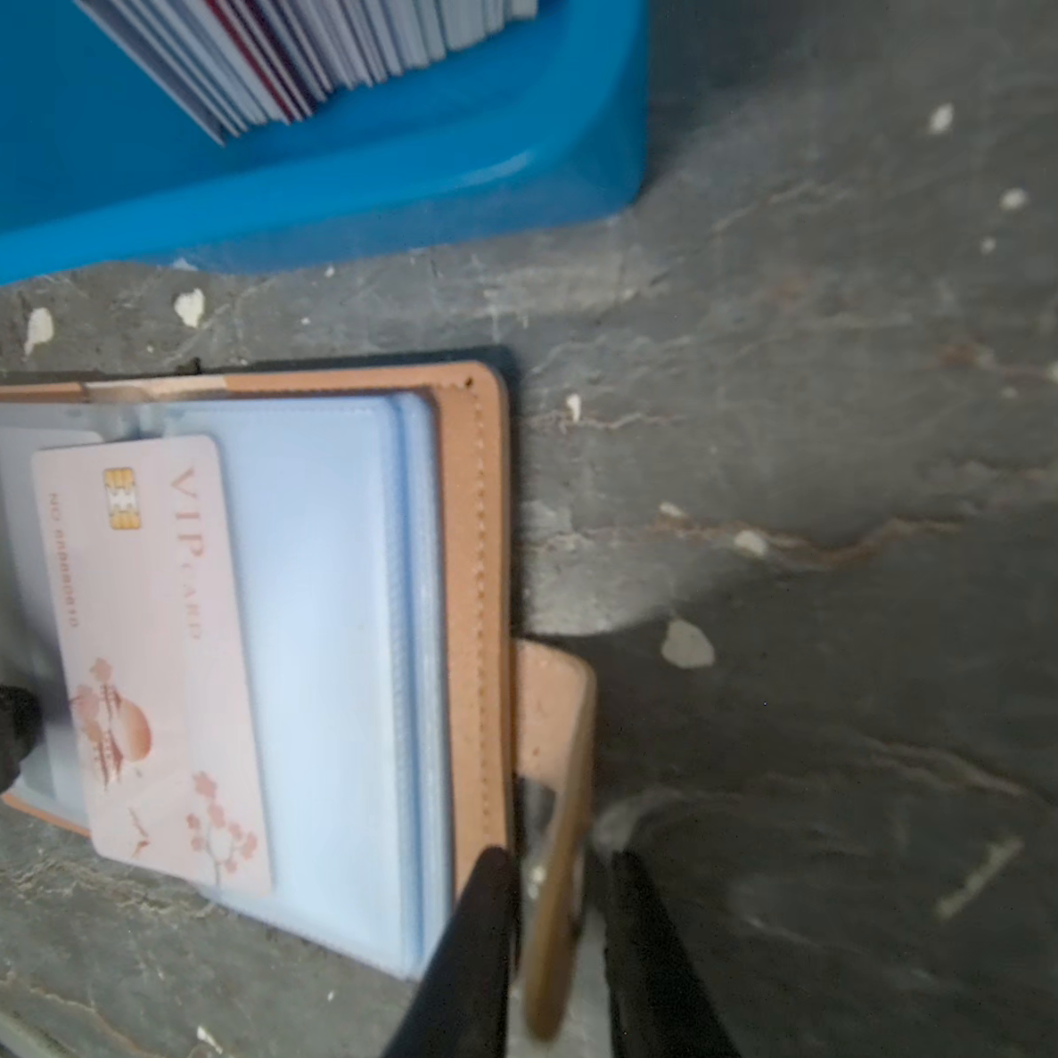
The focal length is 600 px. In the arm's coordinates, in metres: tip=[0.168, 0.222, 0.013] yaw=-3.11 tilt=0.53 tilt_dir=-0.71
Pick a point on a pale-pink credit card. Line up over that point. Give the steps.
Pale-pink credit card: pixel (148, 649)
Where the gripper would land: (569, 878)
Offset right in the image ≈ -0.087 m
Offset up in the image ≈ 0.027 m
Image right, in the arm's axes = (cos(yaw), sin(yaw)) = (cos(-3.11), sin(-3.11)) = (-1.000, -0.032)
Image up, in the arm's axes = (-sin(yaw), cos(yaw)) = (0.032, -1.000)
Move = offset right * image right + offset up * image up = -0.087 * (-1.000, -0.032) + 0.027 * (0.032, -1.000) = (0.088, -0.024) m
Goal = tip + move = (0.168, 0.222) + (0.088, -0.024) = (0.256, 0.198) m
Distance to move = sqrt(0.088^2 + (-0.024)^2) = 0.091 m
Already lined up (within 0.02 m)? 0.091 >= 0.02, so no
